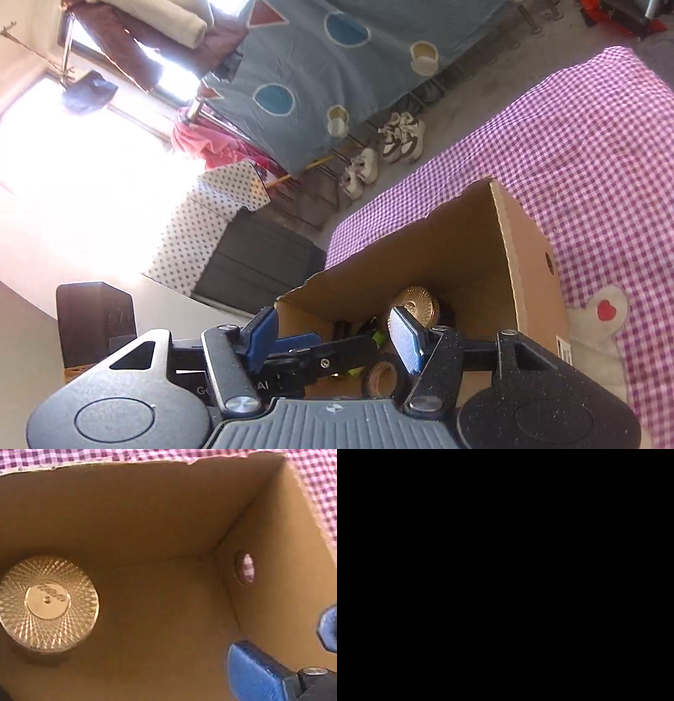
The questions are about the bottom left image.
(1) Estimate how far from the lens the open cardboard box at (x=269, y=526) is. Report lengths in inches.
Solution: Looks like 10.4 in.
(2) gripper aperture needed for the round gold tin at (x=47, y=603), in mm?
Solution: Probably around 56 mm.
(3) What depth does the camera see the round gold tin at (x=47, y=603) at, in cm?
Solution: It's 24.6 cm away.
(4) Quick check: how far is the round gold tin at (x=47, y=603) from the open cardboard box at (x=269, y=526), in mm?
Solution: The distance is about 136 mm.
